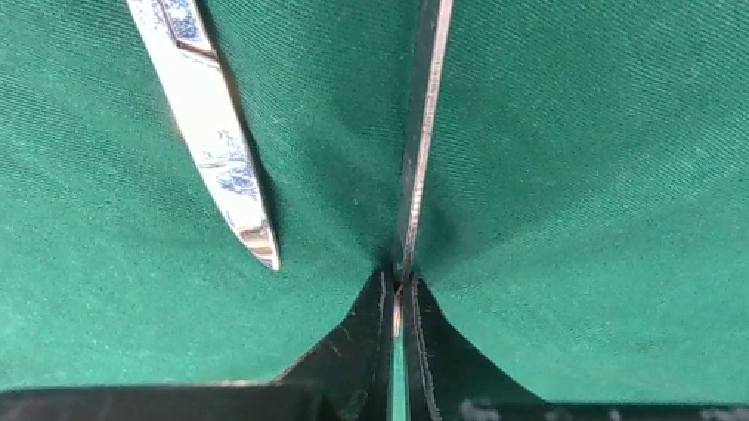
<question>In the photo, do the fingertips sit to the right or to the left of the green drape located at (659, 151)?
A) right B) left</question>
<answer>B</answer>
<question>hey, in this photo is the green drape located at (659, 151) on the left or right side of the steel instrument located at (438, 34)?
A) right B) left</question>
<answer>A</answer>
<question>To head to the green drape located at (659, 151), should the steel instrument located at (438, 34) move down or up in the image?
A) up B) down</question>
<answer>B</answer>
